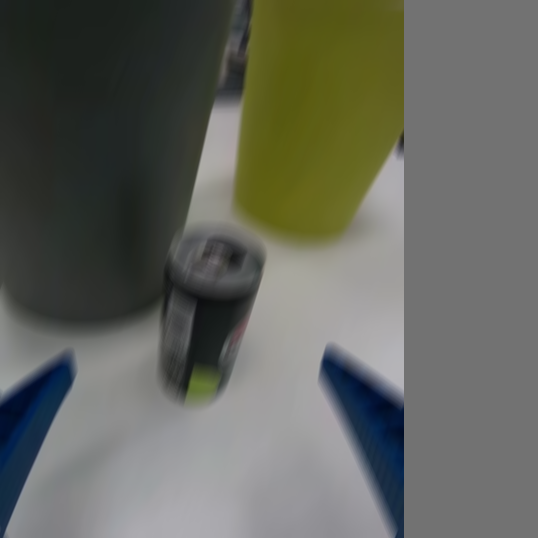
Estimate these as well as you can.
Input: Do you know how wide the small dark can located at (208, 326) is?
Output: 5 cm
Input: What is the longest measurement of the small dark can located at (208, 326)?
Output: 11 cm
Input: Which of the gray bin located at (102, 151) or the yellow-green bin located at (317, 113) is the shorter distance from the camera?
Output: the gray bin
